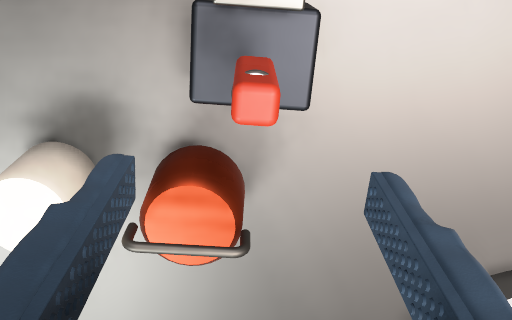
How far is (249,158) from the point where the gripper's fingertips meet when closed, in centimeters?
37.8

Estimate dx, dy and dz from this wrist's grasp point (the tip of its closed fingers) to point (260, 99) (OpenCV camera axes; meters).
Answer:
(0.004, -0.043, 0.104)

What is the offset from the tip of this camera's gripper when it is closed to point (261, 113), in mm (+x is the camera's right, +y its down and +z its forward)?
(4, -35, 107)

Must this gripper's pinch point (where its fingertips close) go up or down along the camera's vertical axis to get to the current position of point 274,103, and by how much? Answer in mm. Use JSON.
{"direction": "up", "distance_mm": 41}

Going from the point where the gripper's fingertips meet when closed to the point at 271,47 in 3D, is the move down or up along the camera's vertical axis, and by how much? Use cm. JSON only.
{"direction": "up", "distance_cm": 10.5}

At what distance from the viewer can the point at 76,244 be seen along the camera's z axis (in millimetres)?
111

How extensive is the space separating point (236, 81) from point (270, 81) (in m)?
0.020

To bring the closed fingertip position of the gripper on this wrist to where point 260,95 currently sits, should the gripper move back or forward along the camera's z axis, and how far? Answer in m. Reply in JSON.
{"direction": "forward", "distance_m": 0.103}

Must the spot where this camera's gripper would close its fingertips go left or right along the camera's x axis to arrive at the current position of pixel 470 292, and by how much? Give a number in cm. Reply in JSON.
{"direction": "right", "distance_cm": 4.8}

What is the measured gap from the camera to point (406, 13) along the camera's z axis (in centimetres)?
48.9

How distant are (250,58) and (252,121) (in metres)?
0.082

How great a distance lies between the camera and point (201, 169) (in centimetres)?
48.0

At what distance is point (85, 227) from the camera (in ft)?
0.387

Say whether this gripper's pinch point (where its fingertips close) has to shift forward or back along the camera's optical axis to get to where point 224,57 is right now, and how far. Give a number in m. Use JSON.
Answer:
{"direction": "forward", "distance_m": 0.245}

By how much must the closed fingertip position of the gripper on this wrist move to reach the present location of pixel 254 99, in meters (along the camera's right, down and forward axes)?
(0.000, -0.043, 0.104)

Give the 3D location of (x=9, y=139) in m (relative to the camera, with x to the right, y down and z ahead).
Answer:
(-0.275, -0.023, 0.533)

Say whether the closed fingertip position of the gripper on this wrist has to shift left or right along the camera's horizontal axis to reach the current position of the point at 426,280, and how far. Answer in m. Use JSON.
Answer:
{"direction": "right", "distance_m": 0.041}

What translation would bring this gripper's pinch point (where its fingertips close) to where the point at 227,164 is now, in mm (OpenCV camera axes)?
(-30, -4, 353)

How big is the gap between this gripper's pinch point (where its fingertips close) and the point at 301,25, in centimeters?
26.9

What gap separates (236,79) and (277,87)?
0.027 meters
